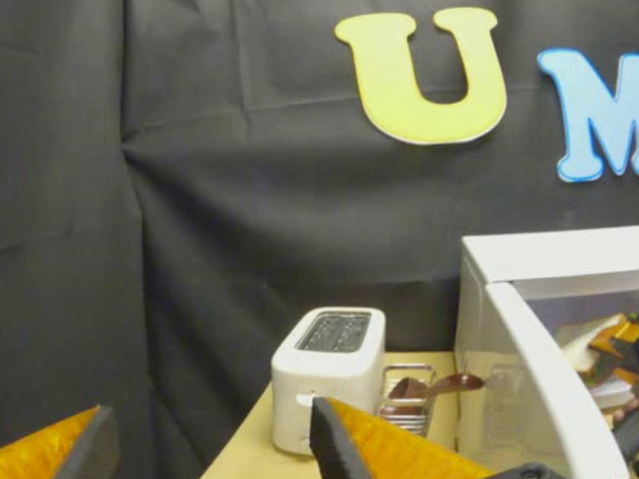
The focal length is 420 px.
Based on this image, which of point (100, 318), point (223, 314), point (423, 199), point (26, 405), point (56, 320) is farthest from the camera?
point (223, 314)

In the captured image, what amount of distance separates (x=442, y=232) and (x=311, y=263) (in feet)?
0.910

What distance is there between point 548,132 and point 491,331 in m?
0.571

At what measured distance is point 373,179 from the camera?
0.813 meters

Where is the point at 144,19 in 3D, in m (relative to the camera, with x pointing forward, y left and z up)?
(0.818, 0.402, 0.631)

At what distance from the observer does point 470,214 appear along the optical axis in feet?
2.630

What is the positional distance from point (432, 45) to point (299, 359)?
2.404 feet

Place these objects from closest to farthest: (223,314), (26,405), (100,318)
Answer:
(26,405), (100,318), (223,314)

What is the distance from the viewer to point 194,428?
3.222 ft

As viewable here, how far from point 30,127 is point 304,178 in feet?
1.776

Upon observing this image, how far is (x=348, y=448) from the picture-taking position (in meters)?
0.114

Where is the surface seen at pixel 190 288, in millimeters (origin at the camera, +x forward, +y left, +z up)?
(900, 293, -131)

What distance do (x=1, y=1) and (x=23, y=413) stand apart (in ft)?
2.807

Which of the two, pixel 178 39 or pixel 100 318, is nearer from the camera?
pixel 100 318

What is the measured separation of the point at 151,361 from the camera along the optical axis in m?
0.930

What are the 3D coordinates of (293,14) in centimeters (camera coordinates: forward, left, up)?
(78.6, 2.5, 56.1)

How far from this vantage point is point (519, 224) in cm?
79.5

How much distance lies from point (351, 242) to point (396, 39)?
0.493 meters

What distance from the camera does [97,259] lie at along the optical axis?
71.2 centimetres

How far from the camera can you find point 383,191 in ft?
2.682

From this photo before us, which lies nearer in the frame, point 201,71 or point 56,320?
point 56,320

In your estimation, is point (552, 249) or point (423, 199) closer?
point (552, 249)

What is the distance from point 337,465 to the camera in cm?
11.2
